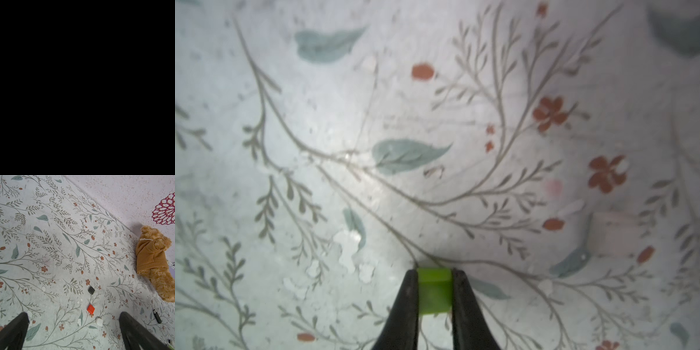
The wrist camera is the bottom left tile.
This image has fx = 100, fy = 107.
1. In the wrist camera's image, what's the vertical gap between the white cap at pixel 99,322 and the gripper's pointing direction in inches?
6.6 in down
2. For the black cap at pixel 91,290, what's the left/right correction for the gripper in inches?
1.7 in to the right
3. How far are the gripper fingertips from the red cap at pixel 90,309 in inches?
7.2 in
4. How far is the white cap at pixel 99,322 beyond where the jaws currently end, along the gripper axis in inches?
4.1 in
